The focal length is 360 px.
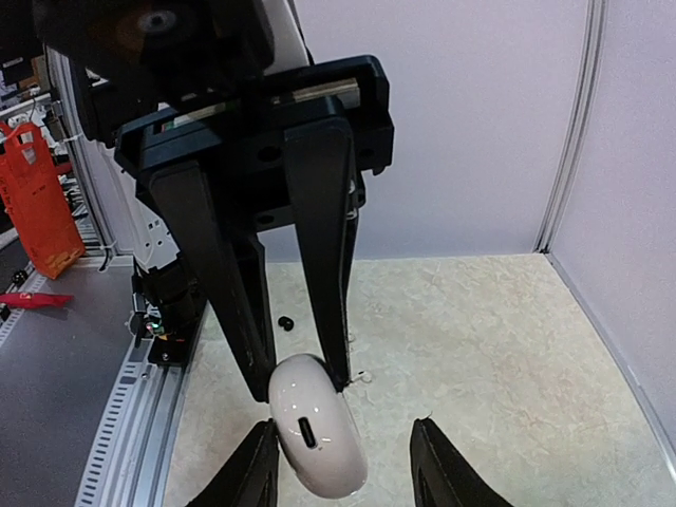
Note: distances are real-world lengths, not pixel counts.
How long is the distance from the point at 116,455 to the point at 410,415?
1.336 ft

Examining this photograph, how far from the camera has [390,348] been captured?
1.772ft

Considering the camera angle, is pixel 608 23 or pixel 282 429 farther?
pixel 608 23

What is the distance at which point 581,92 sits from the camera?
1.819 feet

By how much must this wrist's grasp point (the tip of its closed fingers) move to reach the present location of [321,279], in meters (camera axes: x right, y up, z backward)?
(-0.006, 0.045, -0.010)

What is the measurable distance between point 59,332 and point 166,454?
36.5 cm

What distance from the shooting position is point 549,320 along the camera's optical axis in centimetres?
57.1

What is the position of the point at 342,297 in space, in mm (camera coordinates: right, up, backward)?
(1, -14, -108)

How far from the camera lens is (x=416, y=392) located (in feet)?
1.555

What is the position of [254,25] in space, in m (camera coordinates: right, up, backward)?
(-0.018, 0.048, -0.064)

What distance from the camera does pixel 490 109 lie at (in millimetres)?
596

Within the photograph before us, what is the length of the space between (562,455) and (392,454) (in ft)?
0.777

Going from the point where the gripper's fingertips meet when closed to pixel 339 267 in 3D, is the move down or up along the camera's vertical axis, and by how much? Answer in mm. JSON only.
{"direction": "up", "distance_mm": 48}

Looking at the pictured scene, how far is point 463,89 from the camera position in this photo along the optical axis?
1.887 ft

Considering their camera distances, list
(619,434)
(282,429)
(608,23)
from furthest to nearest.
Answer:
1. (608,23)
2. (619,434)
3. (282,429)

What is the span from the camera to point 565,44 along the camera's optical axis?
0.513m

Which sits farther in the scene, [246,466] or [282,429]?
[282,429]

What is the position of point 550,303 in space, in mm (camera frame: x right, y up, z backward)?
(404, -98, -603)

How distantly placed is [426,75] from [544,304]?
0.472 metres

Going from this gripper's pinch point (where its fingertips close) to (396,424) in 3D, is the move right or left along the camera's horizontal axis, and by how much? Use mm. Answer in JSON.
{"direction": "right", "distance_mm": 74}

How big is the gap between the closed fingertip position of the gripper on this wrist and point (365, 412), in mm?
394

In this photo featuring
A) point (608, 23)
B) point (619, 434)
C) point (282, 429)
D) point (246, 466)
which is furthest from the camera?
point (608, 23)

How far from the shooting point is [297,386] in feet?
0.311

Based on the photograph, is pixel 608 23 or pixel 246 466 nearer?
pixel 246 466

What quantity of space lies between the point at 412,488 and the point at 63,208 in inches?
33.82

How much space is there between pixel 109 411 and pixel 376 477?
1.283 ft

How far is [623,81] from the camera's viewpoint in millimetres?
451
